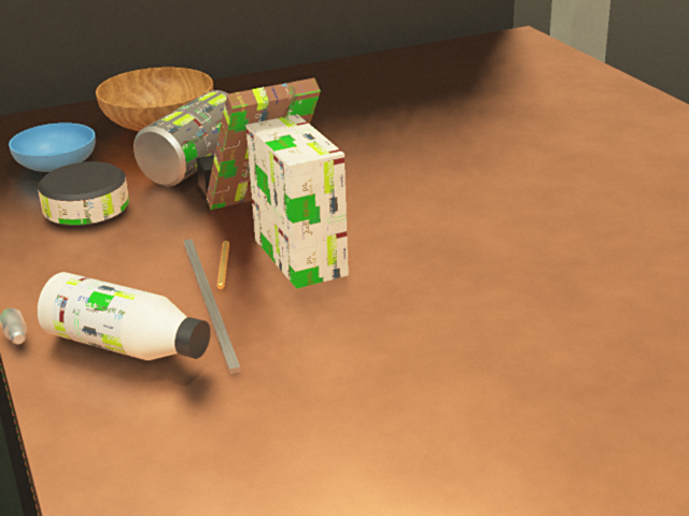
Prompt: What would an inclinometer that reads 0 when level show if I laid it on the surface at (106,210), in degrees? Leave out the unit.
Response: 90

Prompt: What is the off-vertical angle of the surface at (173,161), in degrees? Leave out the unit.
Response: 0

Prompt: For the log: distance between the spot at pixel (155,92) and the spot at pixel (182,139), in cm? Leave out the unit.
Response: 24

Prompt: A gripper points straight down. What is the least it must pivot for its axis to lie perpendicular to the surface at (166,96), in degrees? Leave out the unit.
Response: 41

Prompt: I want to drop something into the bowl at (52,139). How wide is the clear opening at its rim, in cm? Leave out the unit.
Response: 9

